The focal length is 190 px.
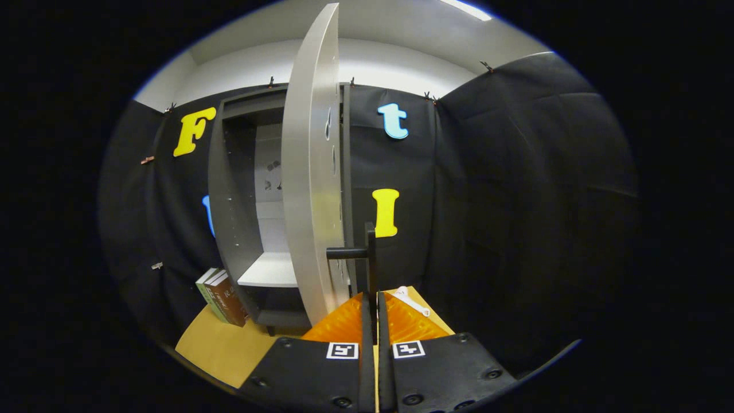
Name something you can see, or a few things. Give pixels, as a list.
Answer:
- tan table (221,346)
- door handle (369,257)

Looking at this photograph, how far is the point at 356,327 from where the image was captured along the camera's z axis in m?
0.087

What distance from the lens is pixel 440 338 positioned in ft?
0.211

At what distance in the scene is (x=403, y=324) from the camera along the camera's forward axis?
88 mm

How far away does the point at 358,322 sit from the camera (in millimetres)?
92

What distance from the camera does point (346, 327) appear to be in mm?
87

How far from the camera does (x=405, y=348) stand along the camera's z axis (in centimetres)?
6.1
